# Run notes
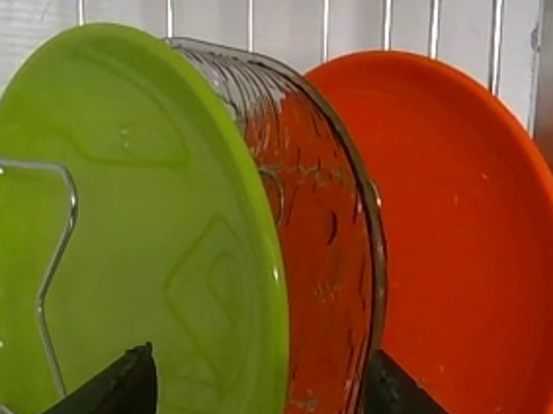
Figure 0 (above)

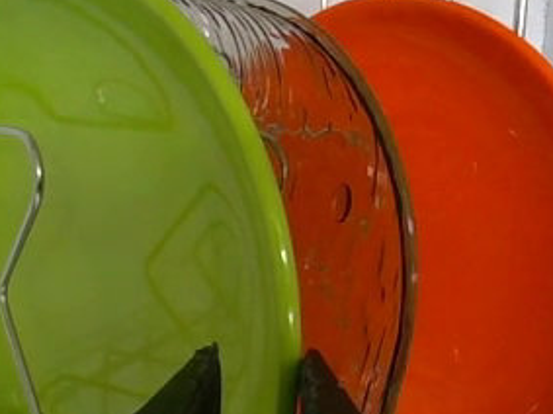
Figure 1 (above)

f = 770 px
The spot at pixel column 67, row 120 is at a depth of 18.1 cm.
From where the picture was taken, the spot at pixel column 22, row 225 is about 19.4 cm away.
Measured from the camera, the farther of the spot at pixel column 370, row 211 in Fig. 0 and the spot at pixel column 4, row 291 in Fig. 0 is the spot at pixel column 4, row 291 in Fig. 0.
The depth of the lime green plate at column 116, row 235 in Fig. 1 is 17.5 cm.
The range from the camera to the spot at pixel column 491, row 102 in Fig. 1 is 19.5 cm.
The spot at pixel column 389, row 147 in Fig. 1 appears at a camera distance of 14.7 cm.
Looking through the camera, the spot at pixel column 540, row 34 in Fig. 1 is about 33.8 cm away.
